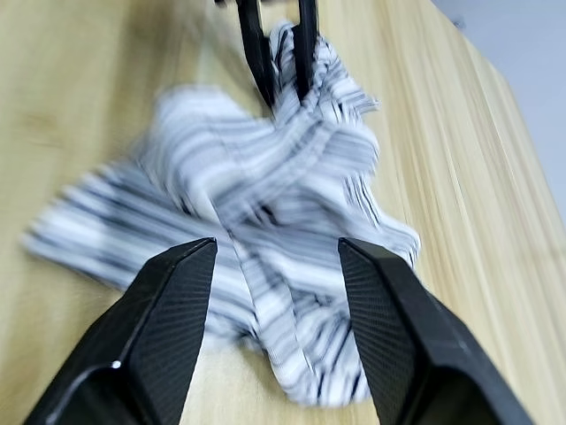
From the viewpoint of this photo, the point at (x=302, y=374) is 0.15 m away.
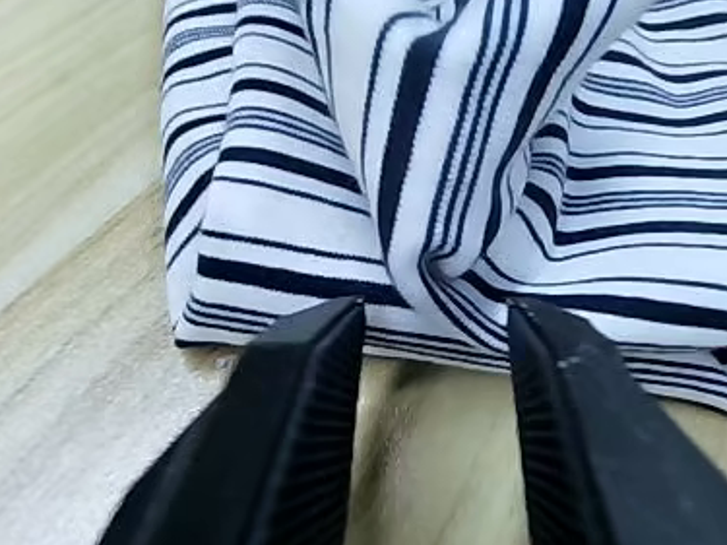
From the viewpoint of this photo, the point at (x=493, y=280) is 0.11 m away.
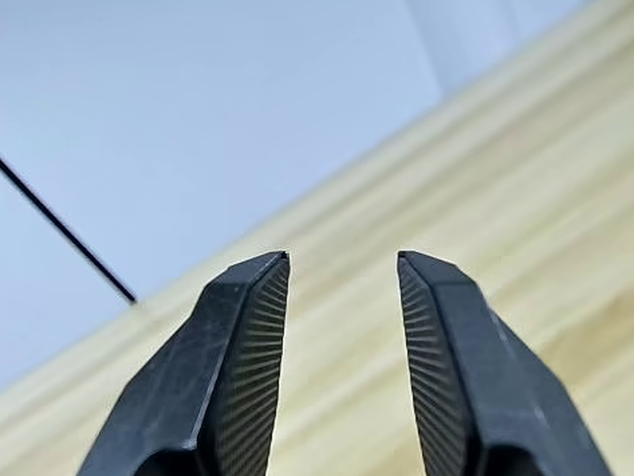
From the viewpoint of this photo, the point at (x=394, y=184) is 0.59 m away.
